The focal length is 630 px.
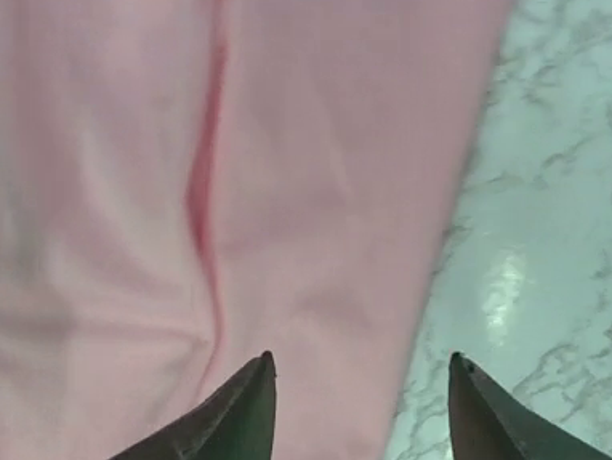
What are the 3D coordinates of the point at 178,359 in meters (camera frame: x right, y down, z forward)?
(-0.056, 0.058, 0.282)

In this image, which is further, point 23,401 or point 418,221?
point 23,401

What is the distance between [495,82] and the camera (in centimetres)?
24.3

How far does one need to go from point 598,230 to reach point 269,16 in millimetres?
156

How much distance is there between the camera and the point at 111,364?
0.947ft

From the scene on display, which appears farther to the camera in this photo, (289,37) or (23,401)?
(23,401)

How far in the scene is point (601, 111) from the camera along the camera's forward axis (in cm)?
23.6

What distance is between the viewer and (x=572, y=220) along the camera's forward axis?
0.242 metres

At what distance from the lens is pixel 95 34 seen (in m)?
0.274

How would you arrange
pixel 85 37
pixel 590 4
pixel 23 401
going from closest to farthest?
1. pixel 590 4
2. pixel 85 37
3. pixel 23 401

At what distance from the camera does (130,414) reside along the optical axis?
0.290 metres

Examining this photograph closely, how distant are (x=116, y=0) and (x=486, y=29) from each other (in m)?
0.149

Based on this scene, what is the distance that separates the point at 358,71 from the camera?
9.97 inches

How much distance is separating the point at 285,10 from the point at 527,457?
214mm

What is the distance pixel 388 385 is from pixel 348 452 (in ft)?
0.121

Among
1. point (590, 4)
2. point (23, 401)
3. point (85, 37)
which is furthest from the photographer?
point (23, 401)

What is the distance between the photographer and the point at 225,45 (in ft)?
0.863

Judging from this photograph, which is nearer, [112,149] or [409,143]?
[409,143]

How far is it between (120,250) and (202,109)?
0.071m

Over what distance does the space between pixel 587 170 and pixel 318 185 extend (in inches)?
4.24

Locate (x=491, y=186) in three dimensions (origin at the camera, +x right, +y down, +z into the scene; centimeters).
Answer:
(7.4, -1.7, 24.8)

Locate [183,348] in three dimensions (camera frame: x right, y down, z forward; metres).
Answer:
(-0.054, 0.053, 0.281)

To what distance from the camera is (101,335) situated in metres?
0.288
